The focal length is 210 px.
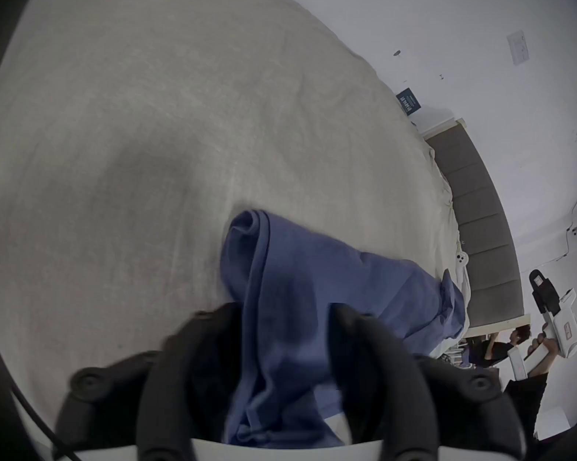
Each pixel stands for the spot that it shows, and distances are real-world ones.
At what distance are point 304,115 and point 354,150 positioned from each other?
0.290 ft

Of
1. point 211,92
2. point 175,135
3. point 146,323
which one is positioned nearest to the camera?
point 146,323

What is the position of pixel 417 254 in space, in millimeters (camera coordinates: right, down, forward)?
(228, 45, 326)

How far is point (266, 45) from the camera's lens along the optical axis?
0.17m

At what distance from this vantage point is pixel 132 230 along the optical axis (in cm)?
7.3

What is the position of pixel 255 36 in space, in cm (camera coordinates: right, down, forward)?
(-3.8, -22.1, 16.8)

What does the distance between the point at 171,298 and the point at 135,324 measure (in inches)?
0.79

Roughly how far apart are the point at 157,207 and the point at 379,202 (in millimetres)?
246

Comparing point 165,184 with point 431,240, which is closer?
point 165,184

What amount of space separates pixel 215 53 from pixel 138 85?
81 millimetres

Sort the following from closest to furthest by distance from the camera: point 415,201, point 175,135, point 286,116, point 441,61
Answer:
point 175,135
point 286,116
point 415,201
point 441,61

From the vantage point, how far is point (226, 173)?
112 millimetres

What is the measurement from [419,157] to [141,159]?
80.1 centimetres

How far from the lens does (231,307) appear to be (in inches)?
3.76

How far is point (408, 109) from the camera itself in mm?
985

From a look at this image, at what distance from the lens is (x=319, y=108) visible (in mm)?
208

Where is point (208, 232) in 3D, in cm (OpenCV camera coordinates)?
(-3.9, 0.1, 9.8)

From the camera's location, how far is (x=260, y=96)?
147 millimetres

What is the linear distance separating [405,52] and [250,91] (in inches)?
43.84

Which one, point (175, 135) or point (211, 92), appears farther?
point (211, 92)

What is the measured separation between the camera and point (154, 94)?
88 mm

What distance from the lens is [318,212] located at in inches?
6.31

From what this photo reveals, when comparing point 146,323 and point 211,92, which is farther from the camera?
point 211,92
